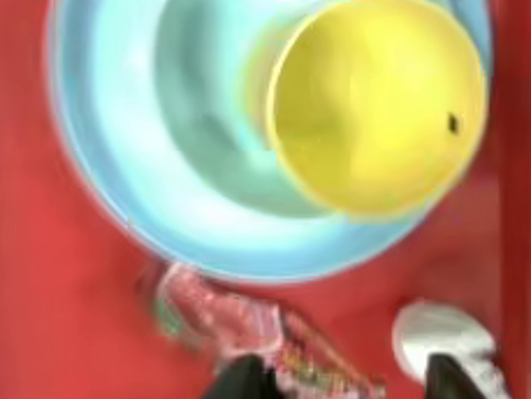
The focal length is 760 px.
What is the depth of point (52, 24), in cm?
27.6
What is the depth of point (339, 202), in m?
0.24
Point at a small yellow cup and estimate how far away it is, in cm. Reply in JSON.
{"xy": [379, 103], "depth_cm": 26.1}
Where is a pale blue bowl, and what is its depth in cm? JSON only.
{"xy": [216, 8], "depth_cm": 31.2}
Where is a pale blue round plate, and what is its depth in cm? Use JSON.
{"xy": [103, 54], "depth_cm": 29.6}
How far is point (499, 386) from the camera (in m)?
0.38
